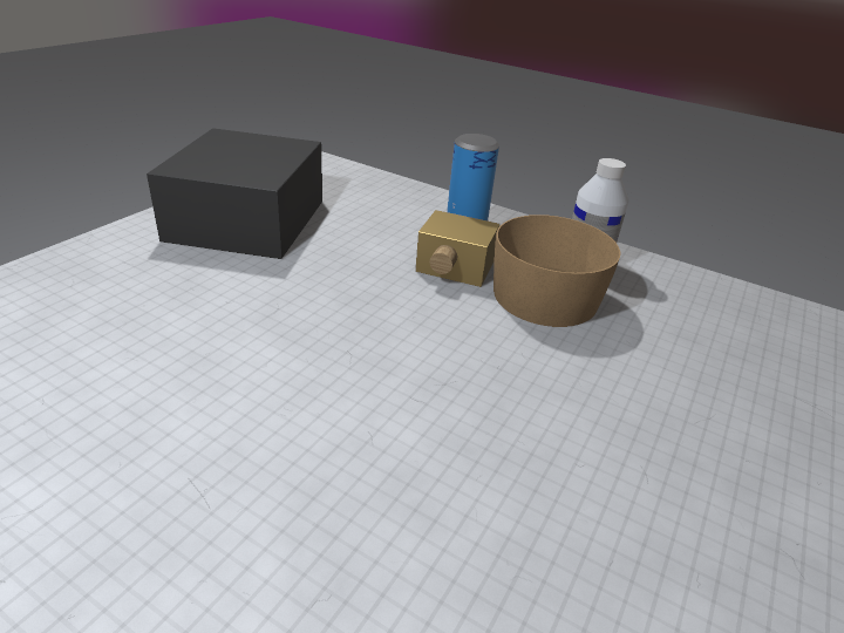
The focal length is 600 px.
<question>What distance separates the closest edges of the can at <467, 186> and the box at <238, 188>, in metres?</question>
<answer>about 0.181 meters</answer>
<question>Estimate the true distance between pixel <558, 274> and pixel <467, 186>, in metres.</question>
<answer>about 0.184 meters</answer>
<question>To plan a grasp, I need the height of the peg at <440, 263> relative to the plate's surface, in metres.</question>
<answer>about 0.021 meters</answer>
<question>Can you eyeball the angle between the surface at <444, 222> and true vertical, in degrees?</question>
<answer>about 90 degrees</answer>
